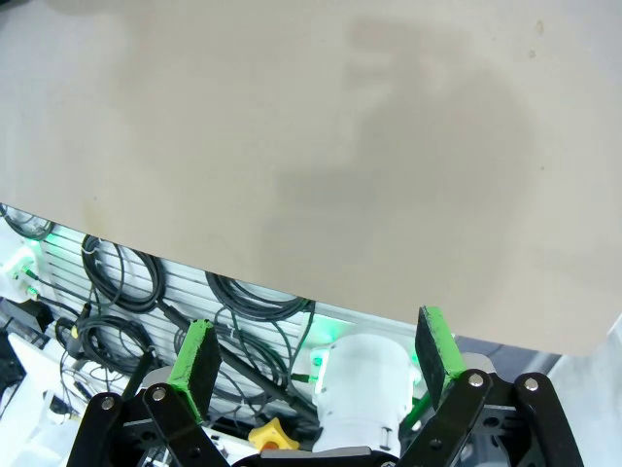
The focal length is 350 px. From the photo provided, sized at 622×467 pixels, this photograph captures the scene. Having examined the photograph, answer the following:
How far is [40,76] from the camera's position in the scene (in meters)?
0.27

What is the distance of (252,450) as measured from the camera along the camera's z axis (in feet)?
2.32

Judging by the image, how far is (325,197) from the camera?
28.3 cm

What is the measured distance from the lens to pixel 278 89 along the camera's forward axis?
0.24m

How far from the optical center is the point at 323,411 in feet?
1.50

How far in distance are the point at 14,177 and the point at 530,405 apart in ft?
1.81

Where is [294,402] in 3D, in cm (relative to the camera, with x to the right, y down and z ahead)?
(-3.3, 30.2, 62.5)

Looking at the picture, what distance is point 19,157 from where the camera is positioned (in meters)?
0.33

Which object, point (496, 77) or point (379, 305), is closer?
point (496, 77)

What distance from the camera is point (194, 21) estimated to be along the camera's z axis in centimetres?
22.7

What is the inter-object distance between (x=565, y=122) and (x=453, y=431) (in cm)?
25.1

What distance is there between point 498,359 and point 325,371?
4.451ft

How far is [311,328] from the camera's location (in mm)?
549

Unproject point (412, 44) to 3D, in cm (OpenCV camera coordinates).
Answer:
(7.0, -13.8, 21.1)

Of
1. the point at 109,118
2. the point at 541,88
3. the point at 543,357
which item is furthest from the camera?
the point at 543,357

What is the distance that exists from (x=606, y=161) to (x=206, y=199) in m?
0.35

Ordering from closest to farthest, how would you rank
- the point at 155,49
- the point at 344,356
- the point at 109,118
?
the point at 155,49 → the point at 109,118 → the point at 344,356

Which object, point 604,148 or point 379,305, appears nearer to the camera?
point 604,148

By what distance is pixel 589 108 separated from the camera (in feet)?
0.65

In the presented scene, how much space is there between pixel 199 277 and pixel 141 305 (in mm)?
151

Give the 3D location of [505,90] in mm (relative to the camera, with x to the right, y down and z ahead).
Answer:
(140, -110, 211)

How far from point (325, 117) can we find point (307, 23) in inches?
2.83

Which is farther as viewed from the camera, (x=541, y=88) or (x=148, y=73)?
(x=148, y=73)
